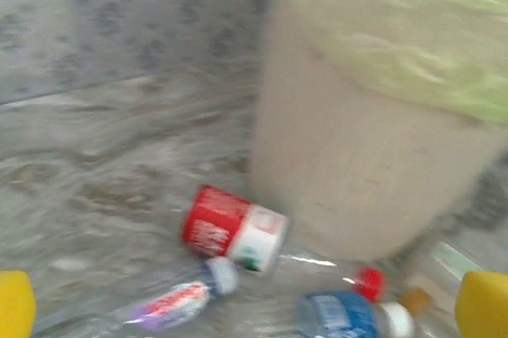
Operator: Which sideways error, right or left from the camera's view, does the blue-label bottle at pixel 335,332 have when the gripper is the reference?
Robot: right
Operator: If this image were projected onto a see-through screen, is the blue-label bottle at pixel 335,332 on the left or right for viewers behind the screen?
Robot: left
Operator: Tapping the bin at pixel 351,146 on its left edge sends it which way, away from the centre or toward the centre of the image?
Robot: away from the centre
